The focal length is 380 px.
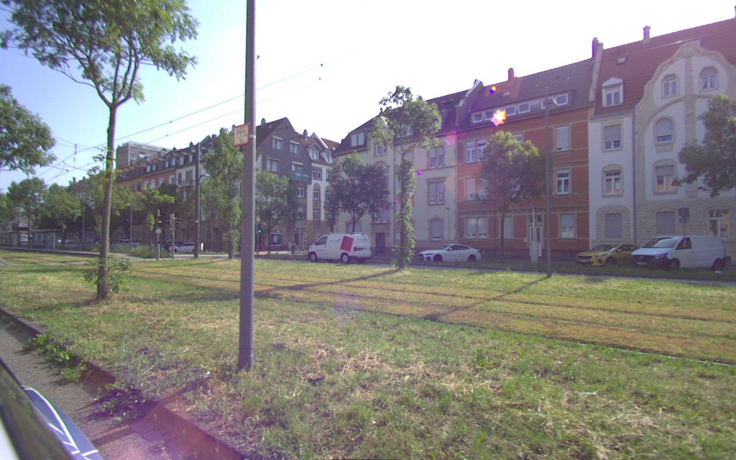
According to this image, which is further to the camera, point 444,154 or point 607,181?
point 444,154

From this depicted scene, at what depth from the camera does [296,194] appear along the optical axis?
42.6 meters

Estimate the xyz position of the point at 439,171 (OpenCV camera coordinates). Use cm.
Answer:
(774, -551, 3813)

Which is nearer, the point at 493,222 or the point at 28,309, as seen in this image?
the point at 28,309

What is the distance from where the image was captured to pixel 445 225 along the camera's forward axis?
1482 inches

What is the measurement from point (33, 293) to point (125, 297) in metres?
3.06

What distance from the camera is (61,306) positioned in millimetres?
7044

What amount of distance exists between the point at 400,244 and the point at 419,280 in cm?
337

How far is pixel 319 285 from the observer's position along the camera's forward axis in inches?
471

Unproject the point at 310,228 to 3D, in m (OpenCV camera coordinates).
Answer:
(-8.83, -0.04, 65.33)

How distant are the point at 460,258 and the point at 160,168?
72.7 metres

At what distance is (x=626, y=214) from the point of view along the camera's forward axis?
93.3 feet

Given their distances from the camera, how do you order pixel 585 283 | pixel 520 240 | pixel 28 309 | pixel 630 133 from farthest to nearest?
pixel 520 240, pixel 630 133, pixel 585 283, pixel 28 309

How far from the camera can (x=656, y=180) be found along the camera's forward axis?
2742cm

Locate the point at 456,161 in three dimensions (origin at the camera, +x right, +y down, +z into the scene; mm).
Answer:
(9139, -6339, 37023)

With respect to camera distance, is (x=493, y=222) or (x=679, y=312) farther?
(x=493, y=222)

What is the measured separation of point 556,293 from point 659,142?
24954 mm

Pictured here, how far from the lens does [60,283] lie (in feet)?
39.3

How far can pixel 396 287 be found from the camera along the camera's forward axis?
11396 mm

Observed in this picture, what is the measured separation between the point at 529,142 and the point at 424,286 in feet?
56.8

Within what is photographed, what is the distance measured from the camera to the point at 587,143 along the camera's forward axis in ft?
98.9

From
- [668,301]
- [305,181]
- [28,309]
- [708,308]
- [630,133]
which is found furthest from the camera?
[305,181]

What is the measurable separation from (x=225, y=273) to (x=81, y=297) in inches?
320
